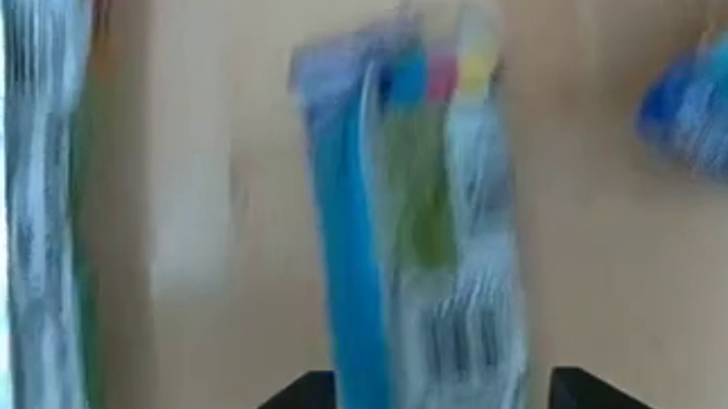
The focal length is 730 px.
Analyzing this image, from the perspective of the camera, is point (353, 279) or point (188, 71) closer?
point (353, 279)

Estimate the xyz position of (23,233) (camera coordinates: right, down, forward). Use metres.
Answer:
(-0.056, 0.005, 0.120)

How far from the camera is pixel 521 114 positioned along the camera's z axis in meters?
0.137

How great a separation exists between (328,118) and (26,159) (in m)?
0.050

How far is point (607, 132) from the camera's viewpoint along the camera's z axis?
13.6cm

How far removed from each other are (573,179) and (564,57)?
0.022m

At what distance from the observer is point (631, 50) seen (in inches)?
5.37

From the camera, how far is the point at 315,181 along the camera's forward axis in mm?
123

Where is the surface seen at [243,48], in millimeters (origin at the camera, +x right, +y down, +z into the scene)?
(-23, -29, 141)

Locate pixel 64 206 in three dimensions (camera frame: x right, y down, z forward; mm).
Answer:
(-50, 1, 124)

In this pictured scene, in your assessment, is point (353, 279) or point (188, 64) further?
point (188, 64)

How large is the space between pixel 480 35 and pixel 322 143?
0.039 m

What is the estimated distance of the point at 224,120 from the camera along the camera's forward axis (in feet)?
0.463

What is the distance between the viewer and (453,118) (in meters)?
0.114

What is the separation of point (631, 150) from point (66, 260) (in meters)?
0.102

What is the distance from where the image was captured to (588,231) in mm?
136

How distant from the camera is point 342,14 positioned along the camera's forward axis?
5.51 inches

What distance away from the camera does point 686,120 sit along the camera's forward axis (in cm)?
12.3

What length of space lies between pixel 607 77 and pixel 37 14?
3.90 inches

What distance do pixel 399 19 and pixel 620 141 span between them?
4.7 cm

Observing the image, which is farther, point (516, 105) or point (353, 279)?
point (516, 105)
